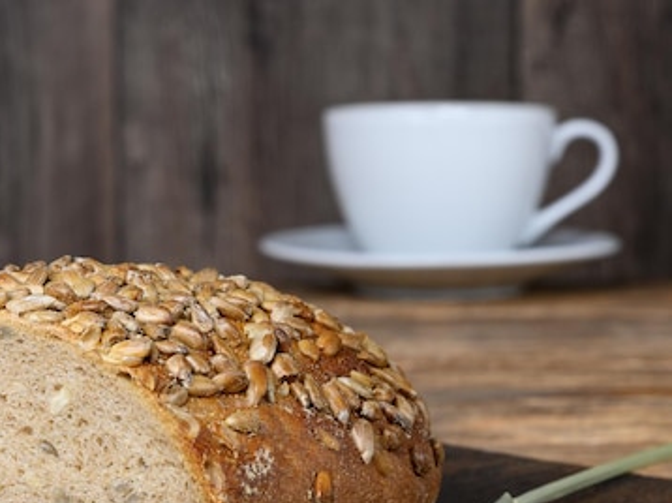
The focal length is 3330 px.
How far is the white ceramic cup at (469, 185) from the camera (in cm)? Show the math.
Edges: (328, 168), (617, 168)
Actual size ≈ 12.2 cm
Apparent size = 617 - 328 = 289 px
Depth = focal length · actual size / apparent size = 3330 · 12.2 / 289 = 140.6 cm
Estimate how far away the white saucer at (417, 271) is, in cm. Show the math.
Edges: (258, 248), (614, 255)
Actual size ≈ 15.0 cm
Apparent size = √((614 - 258)² + (255 - 248)²) = 356 px
Depth = focal length · actual size / apparent size = 3330 · 15.0 / 356 = 140.3 cm
